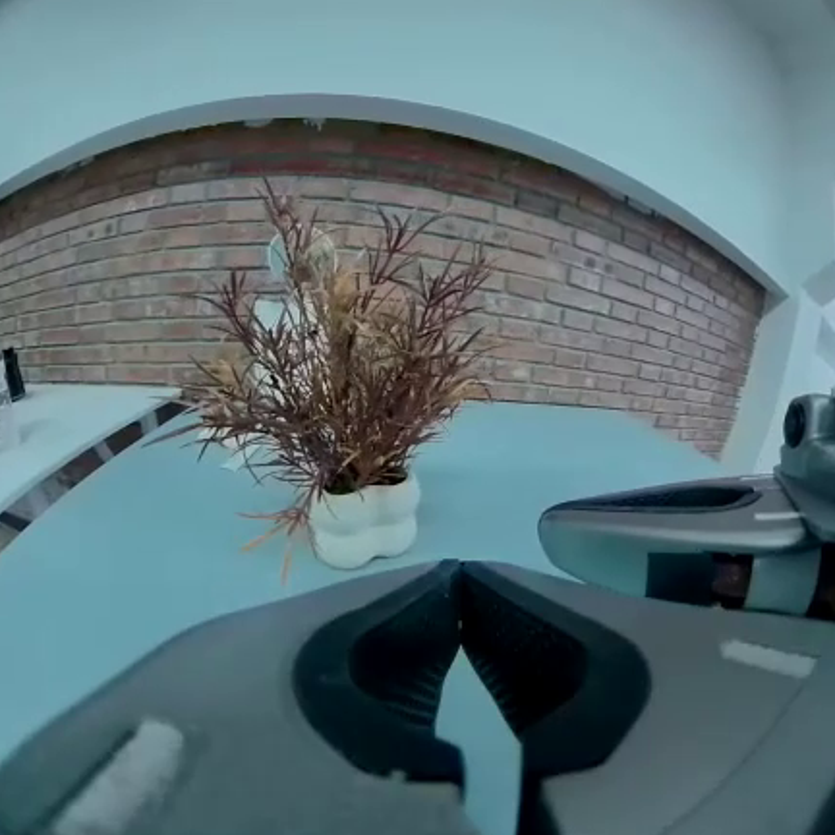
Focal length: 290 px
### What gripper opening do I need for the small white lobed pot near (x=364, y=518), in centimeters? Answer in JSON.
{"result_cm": 9.0}

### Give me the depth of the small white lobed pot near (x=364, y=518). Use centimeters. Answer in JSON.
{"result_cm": 21.3}

